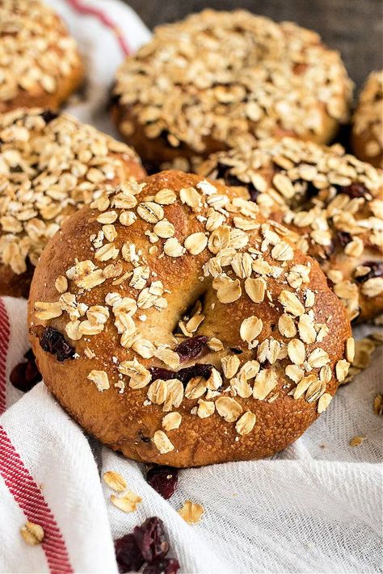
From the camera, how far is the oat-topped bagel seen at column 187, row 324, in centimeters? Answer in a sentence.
Along the camera's viewing axis, the oat-topped bagel seen at column 187, row 324 is 33.1 cm out.
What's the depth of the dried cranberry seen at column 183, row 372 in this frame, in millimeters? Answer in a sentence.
Looking through the camera, the dried cranberry seen at column 183, row 372 is about 322 mm away.
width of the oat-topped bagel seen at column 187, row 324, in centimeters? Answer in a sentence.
The real width of the oat-topped bagel seen at column 187, row 324 is roughly 10.1 cm.
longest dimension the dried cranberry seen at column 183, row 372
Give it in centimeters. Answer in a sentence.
In the real world, the longest dimension of the dried cranberry seen at column 183, row 372 is about 1.9 cm.
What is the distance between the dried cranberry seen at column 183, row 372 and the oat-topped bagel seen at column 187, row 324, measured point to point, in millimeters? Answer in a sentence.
The real-world distance between the dried cranberry seen at column 183, row 372 and the oat-topped bagel seen at column 187, row 324 is approximately 17 mm.
